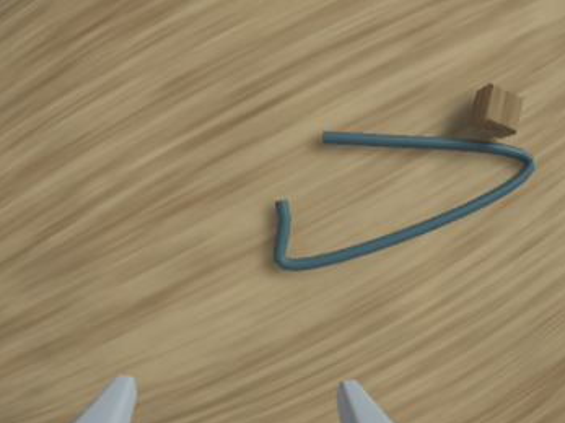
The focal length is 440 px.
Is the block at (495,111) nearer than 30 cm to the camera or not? yes
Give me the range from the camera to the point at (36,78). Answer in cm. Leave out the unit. 20.4
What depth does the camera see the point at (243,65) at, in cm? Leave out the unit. 20.6
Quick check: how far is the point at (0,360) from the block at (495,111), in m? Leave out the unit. 0.291
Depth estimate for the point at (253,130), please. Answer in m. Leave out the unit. 0.207
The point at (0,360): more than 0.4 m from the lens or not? no
